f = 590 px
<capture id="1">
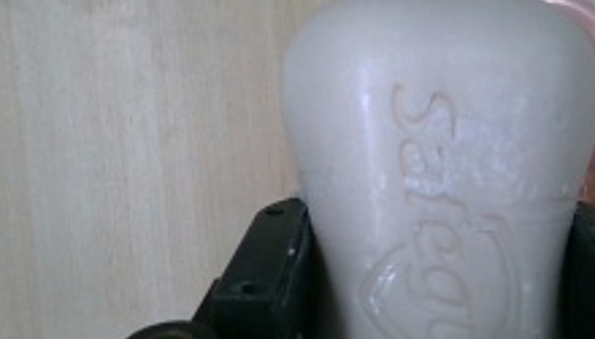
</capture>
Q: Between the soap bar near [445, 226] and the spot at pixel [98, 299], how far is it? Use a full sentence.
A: The direct distance between the spot at pixel [98, 299] and the soap bar near [445, 226] works out to 148 millimeters.
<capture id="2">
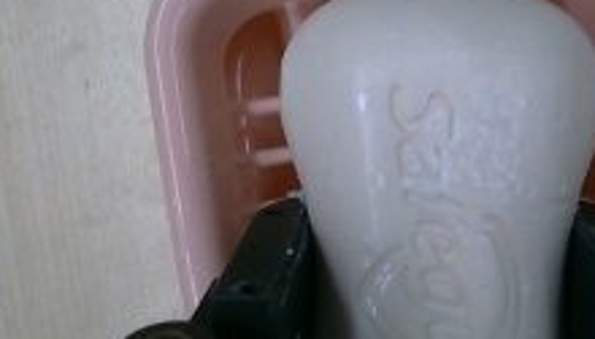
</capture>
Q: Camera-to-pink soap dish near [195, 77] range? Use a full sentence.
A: In this image, the depth of the pink soap dish near [195, 77] is roughly 103 millimeters.
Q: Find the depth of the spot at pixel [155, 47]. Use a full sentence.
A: The distance from the camera to the spot at pixel [155, 47] comes out to 102 millimeters.
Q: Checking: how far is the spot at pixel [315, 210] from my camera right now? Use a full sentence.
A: Seen from the camera, the spot at pixel [315, 210] lies at a depth of 76 millimeters.
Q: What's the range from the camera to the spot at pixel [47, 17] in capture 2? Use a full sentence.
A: The distance from the camera to the spot at pixel [47, 17] in capture 2 comes out to 143 millimeters.
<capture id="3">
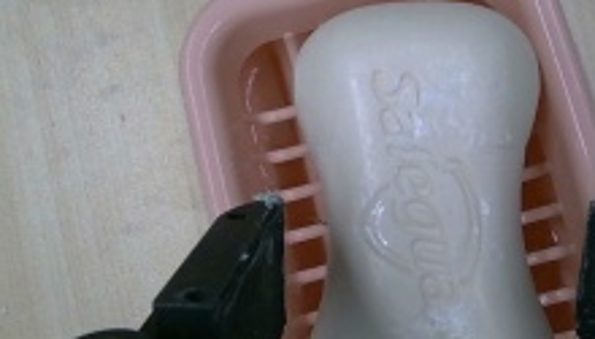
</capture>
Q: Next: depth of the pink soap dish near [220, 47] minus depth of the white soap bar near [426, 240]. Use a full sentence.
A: The distance from the camera to the pink soap dish near [220, 47] exceeds that to the white soap bar near [426, 240] by 29 millimeters.
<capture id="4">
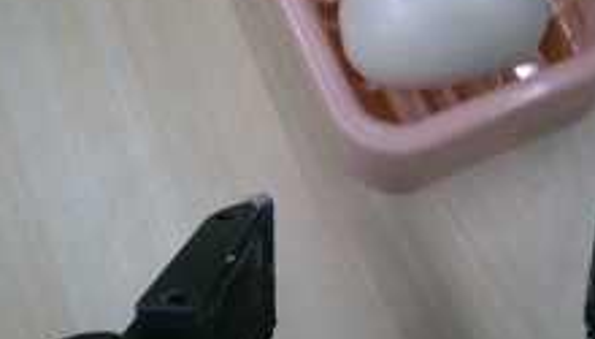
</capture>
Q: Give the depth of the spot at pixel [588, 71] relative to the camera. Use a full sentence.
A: The estimated depth of the spot at pixel [588, 71] from the camera is 137 millimeters.
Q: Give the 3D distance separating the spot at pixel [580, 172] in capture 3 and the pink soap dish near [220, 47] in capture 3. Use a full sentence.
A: Taking depth into account, the spot at pixel [580, 172] in capture 3 and the pink soap dish near [220, 47] in capture 3 are 83 millimeters apart.
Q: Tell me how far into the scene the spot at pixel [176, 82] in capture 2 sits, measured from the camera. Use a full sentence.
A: The spot at pixel [176, 82] in capture 2 is at a depth of 102 millimeters.
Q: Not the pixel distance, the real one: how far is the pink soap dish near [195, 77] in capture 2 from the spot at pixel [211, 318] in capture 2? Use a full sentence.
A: From the pink soap dish near [195, 77] in capture 2 to the spot at pixel [211, 318] in capture 2 it is 49 millimeters.
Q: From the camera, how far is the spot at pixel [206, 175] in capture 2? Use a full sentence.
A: The camera is separated from the spot at pixel [206, 175] in capture 2 by 101 millimeters.
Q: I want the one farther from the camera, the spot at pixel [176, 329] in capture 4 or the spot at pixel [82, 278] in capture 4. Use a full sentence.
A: Depth comparison of the spot at pixel [176, 329] in capture 4 and the spot at pixel [82, 278] in capture 4: the farther is the spot at pixel [82, 278] in capture 4.
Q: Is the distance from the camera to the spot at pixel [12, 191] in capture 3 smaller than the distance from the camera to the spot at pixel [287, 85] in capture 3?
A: no
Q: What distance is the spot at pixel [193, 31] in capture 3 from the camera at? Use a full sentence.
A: The camera sees the spot at pixel [193, 31] in capture 3 at a depth of 133 millimeters.
